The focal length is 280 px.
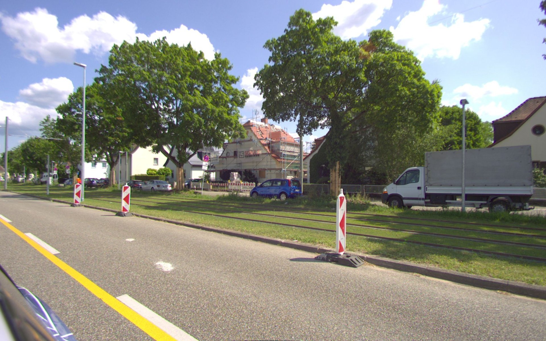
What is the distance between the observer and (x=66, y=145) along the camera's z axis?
47.6m

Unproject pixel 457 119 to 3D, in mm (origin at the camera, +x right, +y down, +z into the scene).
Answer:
(25433, -6584, 38292)

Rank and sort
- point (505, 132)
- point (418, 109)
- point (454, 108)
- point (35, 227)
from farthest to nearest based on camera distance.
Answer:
point (454, 108) > point (505, 132) > point (418, 109) > point (35, 227)

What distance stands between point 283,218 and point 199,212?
415 cm

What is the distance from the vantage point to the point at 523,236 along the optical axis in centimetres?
752

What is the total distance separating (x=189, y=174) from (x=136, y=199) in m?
28.2

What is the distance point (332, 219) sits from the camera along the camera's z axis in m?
10.4

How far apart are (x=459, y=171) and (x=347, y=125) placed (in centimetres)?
628

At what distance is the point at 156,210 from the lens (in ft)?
45.0

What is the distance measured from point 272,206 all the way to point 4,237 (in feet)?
35.8

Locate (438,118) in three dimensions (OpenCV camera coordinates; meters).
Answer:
(8.43, -2.48, 14.08)

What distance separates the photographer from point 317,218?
1099 cm

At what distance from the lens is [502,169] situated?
1145cm

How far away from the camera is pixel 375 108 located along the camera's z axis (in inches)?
607

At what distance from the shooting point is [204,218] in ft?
35.4

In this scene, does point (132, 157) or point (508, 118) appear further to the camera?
point (132, 157)

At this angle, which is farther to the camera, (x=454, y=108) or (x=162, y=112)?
(x=454, y=108)

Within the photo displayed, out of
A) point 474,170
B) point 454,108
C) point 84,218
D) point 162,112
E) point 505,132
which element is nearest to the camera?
point 84,218

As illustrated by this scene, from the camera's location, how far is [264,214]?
1233 centimetres

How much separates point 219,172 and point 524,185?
36618 millimetres

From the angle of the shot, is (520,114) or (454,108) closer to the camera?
(520,114)

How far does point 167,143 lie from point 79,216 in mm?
13779

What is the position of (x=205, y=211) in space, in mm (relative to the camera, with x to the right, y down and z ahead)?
(-3000, 1951, 13448)
